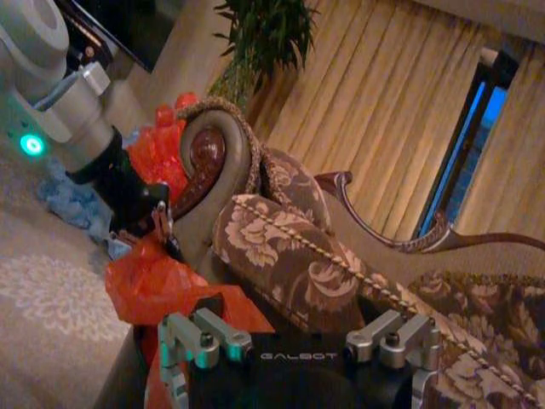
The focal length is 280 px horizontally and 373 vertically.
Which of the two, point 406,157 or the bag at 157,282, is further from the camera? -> Checking point 406,157 against the bag at 157,282, the farther from the camera turns out to be point 406,157.
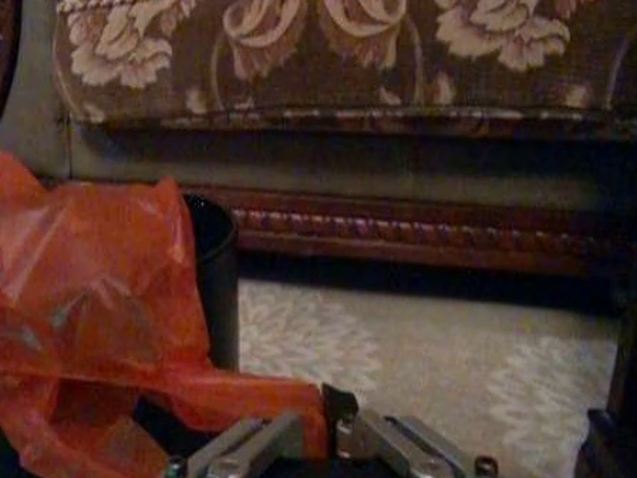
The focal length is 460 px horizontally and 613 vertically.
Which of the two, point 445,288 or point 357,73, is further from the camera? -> Checking point 445,288 against point 357,73, the farther from the camera turns out to be point 445,288.
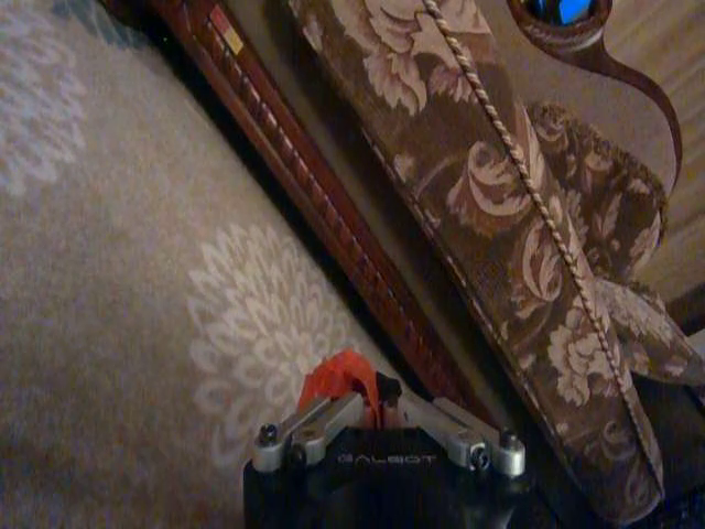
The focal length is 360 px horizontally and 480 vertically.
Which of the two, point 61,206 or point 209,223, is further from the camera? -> Checking point 61,206 against point 209,223, the farther from the camera turns out to be point 209,223.
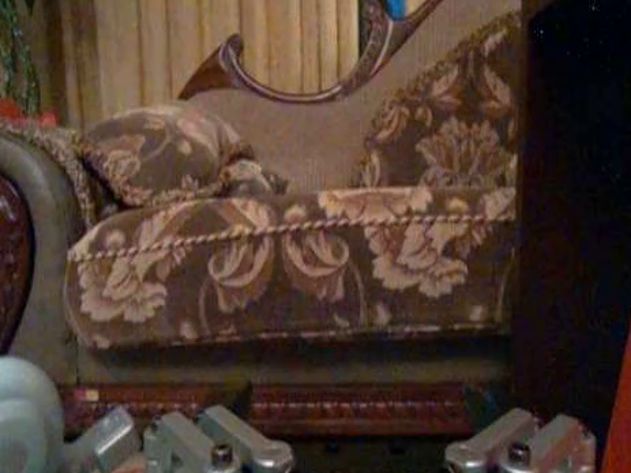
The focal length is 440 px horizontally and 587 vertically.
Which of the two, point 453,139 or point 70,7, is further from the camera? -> Checking point 453,139 against point 70,7, the farther from the camera turns out to be point 70,7.
